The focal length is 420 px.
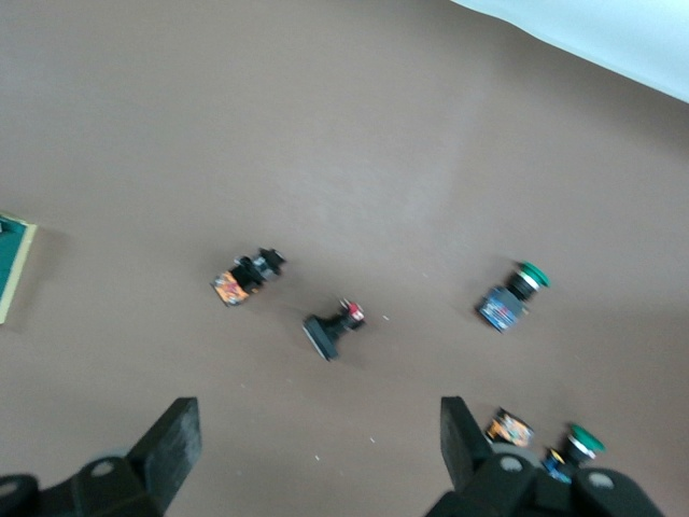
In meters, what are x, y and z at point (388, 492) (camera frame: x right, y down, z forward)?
(0.048, 0.276, 0.490)

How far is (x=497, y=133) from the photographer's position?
47.0 centimetres

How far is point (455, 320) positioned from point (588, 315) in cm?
15.6

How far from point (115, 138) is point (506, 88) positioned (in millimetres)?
443

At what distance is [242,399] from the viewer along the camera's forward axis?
1.581 ft

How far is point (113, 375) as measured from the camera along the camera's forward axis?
1.569 ft

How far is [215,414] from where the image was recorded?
1.582 feet

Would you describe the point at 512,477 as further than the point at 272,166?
No

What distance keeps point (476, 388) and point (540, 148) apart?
286 mm

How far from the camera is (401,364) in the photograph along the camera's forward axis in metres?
0.48

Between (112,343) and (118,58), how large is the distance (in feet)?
1.05

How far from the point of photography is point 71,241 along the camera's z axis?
0.47 m

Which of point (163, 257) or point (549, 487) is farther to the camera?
point (163, 257)

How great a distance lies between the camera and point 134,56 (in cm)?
45.9

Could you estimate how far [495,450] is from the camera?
4.59 inches

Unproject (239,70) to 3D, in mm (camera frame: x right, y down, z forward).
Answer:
(-120, -211, 462)
